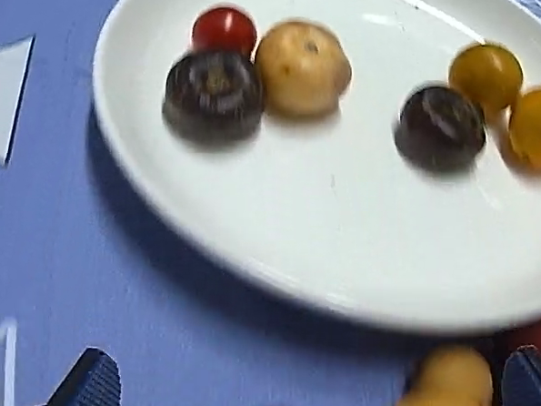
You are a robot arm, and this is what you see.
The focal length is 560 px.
**Question:** The white plate near (x=322, y=215) is where the red tomato near (x=221, y=26) has to end up. Which way does it move, left or right?
**Answer:** right

**Question:** relative to the white plate near (x=322, y=215), is the red tomato near (x=221, y=26) down or up in the photo
**Answer:** up

**Question:** For grasp planning: is the width of the tan round fruit near (x=302, y=63) less than 7 cm? Answer yes or no.
**Answer:** yes

